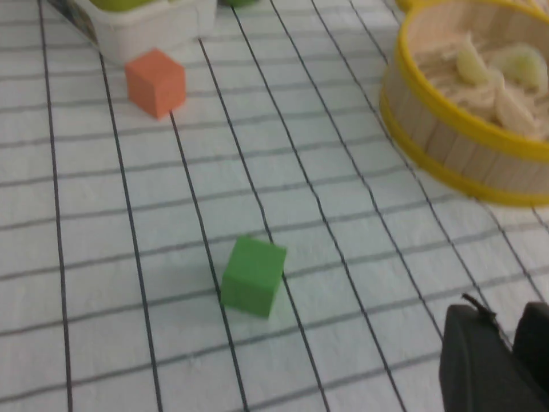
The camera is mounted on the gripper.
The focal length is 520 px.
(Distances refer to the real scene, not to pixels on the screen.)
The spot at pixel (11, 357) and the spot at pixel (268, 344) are 15.6 centimeters apart.
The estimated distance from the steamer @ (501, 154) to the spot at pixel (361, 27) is 26.7 centimeters.
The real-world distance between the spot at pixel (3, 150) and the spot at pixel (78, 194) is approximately 7.5 centimeters.
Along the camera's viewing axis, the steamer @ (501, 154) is 43.0 centimeters out.
